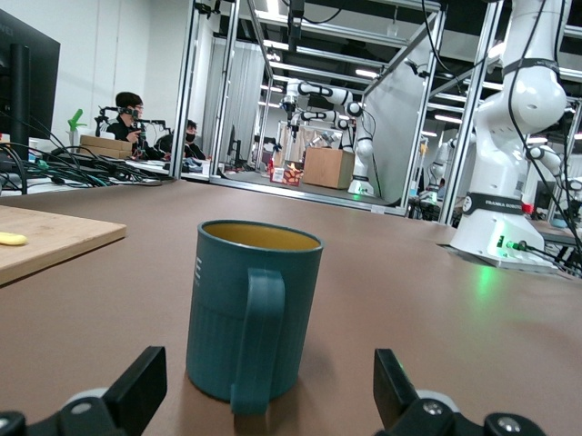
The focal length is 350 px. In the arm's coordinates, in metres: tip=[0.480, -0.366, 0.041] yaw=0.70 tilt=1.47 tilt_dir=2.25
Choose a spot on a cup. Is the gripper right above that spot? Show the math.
Cup: at (253, 313)
Spot straight below the gripper: below the picture
Gap right in the picture ≈ -0.011 m
Gap up in the picture ≈ 0.005 m
Picture right, in the arm's axes = (cos(yaw), sin(yaw)) = (cos(0.70), sin(0.70)) = (0.765, 0.644)
Picture up, in the arm's axes = (-sin(yaw), cos(yaw)) = (-0.644, 0.765)
Move = gap right × picture right + gap up × picture up = -0.011 × (0.765, 0.644) + 0.005 × (-0.644, 0.765) = (-0.012, -0.003) m
Goal = tip + move = (0.480, -0.366) + (-0.012, -0.003) = (0.468, -0.369) m
Length of the move = √((-0.012)² + (-0.003)²) = 0.012 m
Lined up (within 0.02 m)? 0.012 < 0.02, so yes
